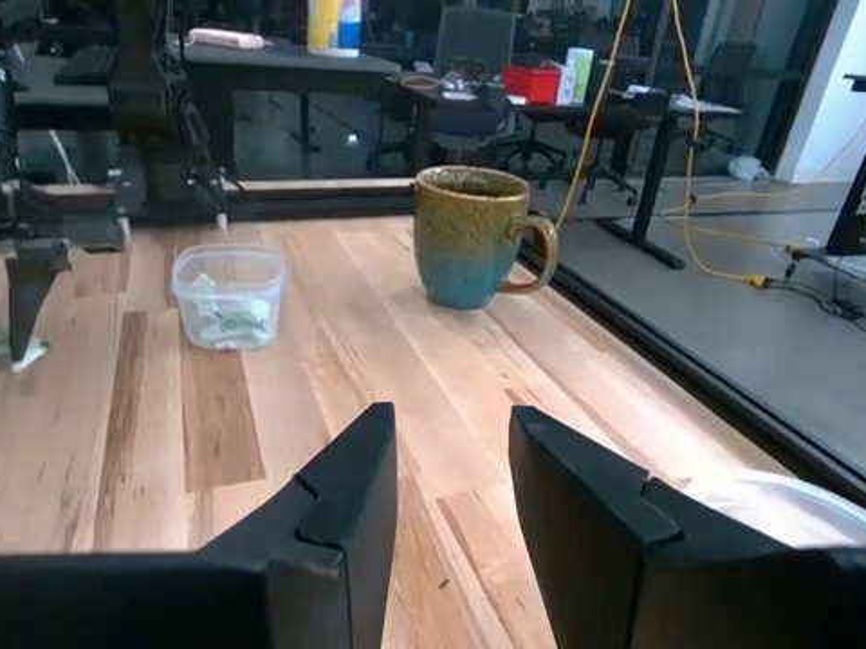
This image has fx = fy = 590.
The mug near (473, 219) is approximately 12.2 cm in width.
From the lens, the mug near (473, 219) is about 48.1 cm away.
